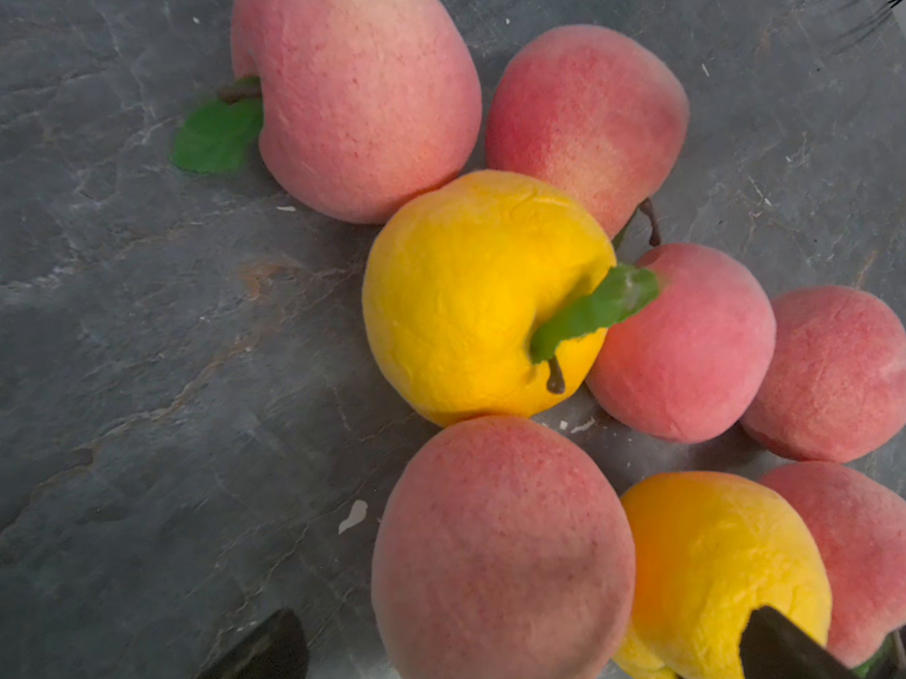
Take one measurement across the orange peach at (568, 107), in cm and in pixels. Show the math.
True size ≈ 6.6 cm
Opposite edges: (505, 71), (671, 167)
Size in pixels = √((671 − 505)² + (167 − 71)²) = 192 px
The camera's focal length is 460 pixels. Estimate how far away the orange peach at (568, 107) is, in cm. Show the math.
Distance = focal length × true size / size in pixels = 460 × 6.6 / 192 = 15.8 cm
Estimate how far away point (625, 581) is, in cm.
11.7
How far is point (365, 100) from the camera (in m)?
0.12
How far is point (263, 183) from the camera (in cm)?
16.6
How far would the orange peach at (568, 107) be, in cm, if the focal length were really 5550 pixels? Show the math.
Distance = focal length × true size / size in pixels = 5550 × 6.6 / 192 = 190.8 cm
